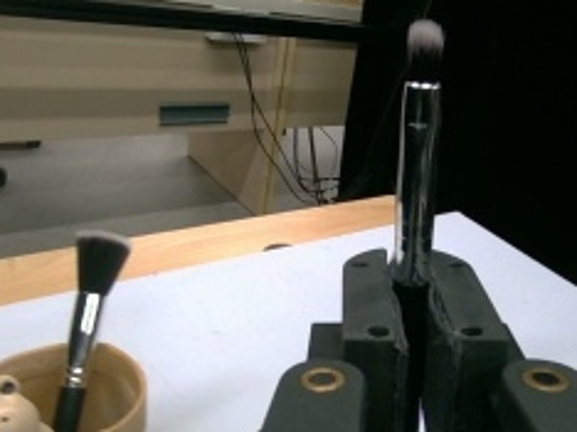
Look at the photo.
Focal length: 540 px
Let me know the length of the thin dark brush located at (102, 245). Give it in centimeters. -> I'd guess 3.0 cm.
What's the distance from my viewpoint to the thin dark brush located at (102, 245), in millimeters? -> I'd say 260 mm.
